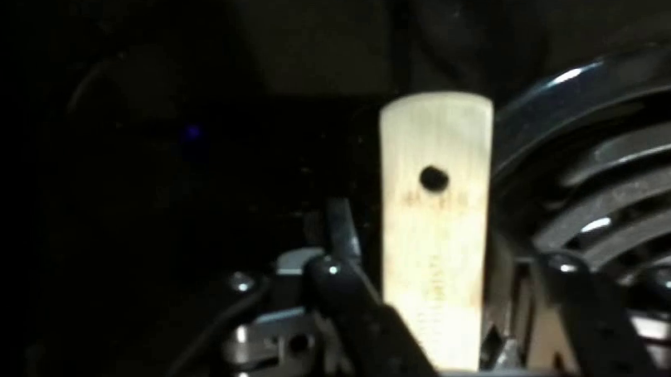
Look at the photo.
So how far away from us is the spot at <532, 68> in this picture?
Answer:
0.180 m.
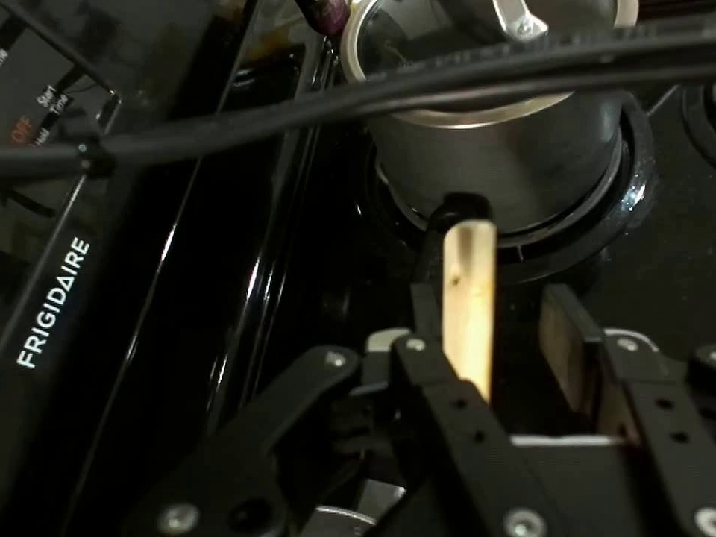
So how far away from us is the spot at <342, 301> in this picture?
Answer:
0.411 m.
